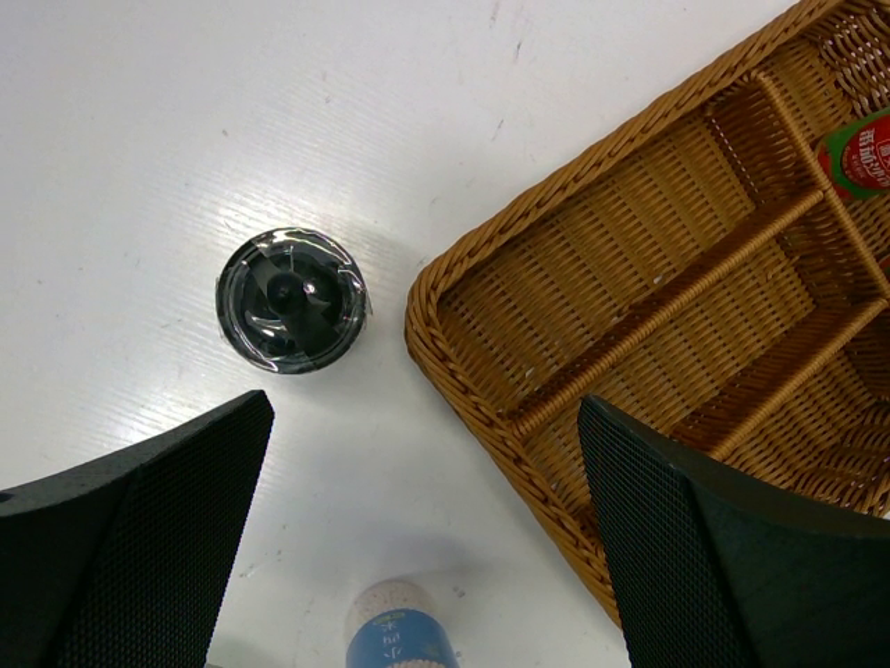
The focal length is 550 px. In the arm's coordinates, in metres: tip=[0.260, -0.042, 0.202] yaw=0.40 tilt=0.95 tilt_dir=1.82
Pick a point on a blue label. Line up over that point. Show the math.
Blue label: at (397, 636)
Going straight down, the gripper lands at: (373, 383)
Offset right in the picture ≈ 0.010 m
Offset up in the picture ≈ -0.126 m
Picture right, in the arm's axes = (cos(yaw), sin(yaw)) = (cos(0.40), sin(0.40)) = (0.921, 0.389)
Picture up, in the arm's axes = (-sin(yaw), cos(yaw)) = (-0.389, 0.921)
Move = offset right · picture right + offset up · picture up = 0.010 · (0.921, 0.389) + (-0.126) · (-0.389, 0.921) = (0.058, -0.112) m
New position = tip + move = (0.260, -0.042) + (0.058, -0.112) = (0.318, -0.154) m
Length of the move = √(0.058² + (-0.112)²) = 0.126 m
Already lined up (within 0.02 m)? 0.126 ≥ 0.02, so no
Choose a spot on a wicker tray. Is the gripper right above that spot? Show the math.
Wicker tray: at (771, 298)
Going straight down, the gripper lands at: (373, 383)
Offset right in the picture ≈ 0.276 m
Offset up in the picture ≈ 0.060 m
Picture right, in the arm's axes = (cos(yaw), sin(yaw)) = (cos(0.40), sin(0.40)) = (0.921, 0.389)
Picture up, in the arm's axes = (-sin(yaw), cos(yaw)) = (-0.389, 0.921)
Move = offset right · picture right + offset up · picture up = 0.276 · (0.921, 0.389) + 0.060 · (-0.389, 0.921) = (0.231, 0.163) m
New position = tip + move = (0.260, -0.042) + (0.231, 0.163) = (0.491, 0.121) m
Length of the move = √(0.231² + 0.163²) = 0.283 m
Lined up (within 0.02 m)? 0.283 ≥ 0.02, so no
